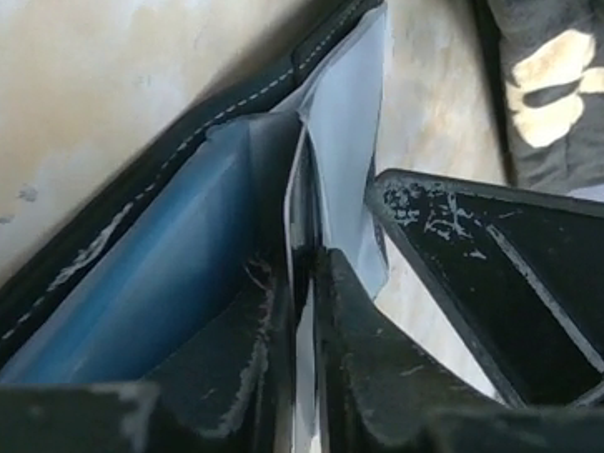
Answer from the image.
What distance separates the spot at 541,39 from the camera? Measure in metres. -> Approximately 0.307m.
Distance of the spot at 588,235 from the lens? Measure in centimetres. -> Approximately 18.6cm.
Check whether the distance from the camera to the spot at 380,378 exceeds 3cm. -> Yes.
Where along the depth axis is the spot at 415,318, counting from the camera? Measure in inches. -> Approximately 4.2in.
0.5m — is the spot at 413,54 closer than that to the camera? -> Yes.
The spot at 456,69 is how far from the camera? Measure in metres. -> Approximately 0.335m.
